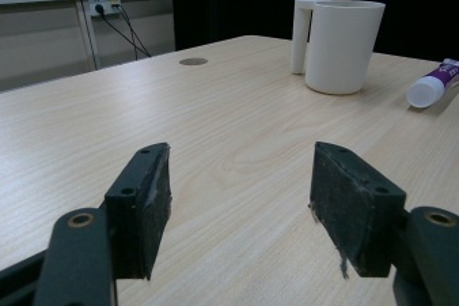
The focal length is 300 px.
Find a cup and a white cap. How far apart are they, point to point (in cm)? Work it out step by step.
Cup: at (344, 19), depth ≈ 30.3 cm
White cap: at (425, 91), depth ≈ 29.2 cm
Offset in the image plane ≈ 10.8 cm
Depth offset = 30.3 - 29.2 = 1.1 cm
Total distance = √(offset in the image plane² + depth offset²) = √(10.8² + 1.1²) = 10.9 cm
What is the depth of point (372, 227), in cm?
7.2
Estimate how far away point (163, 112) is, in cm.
31.9
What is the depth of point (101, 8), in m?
1.485
